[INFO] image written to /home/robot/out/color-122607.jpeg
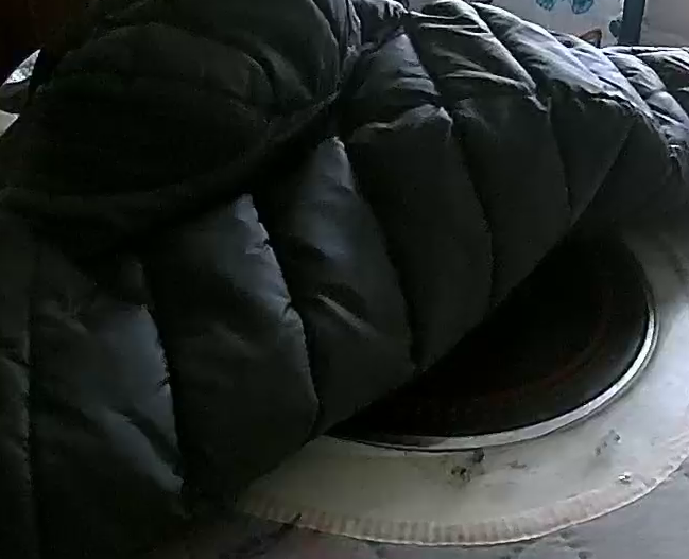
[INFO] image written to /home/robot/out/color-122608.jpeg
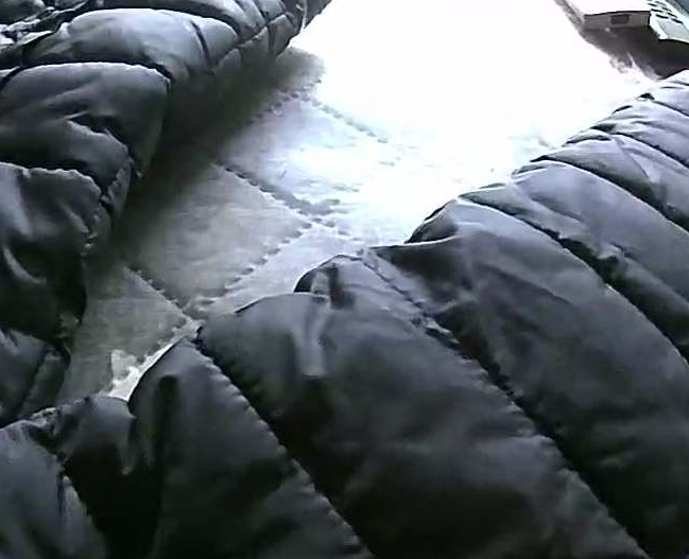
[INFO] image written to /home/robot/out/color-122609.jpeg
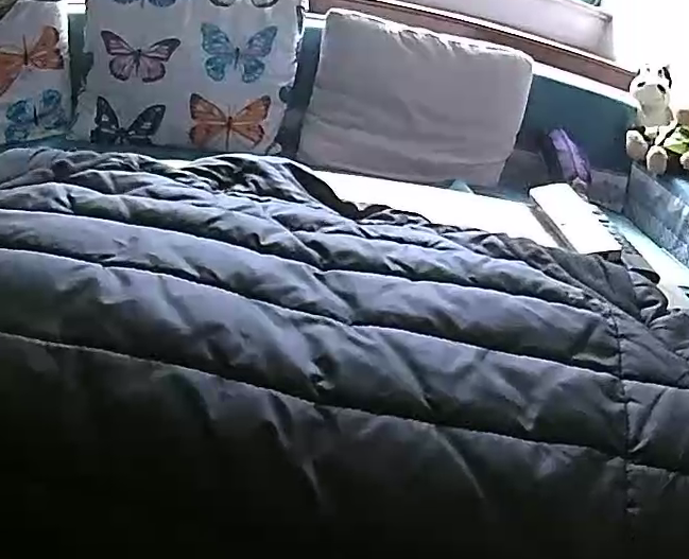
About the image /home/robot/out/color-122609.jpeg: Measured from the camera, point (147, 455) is 0.172 meters away.
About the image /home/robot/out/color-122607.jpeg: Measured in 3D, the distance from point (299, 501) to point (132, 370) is 0.067 meters.
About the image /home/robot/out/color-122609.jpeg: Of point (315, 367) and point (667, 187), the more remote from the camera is point (667, 187).
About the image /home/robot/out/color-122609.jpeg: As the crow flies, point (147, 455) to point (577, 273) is 0.204 meters.
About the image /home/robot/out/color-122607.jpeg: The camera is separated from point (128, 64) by 0.205 meters.
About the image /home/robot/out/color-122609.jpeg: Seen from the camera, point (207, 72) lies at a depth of 1.691 meters.
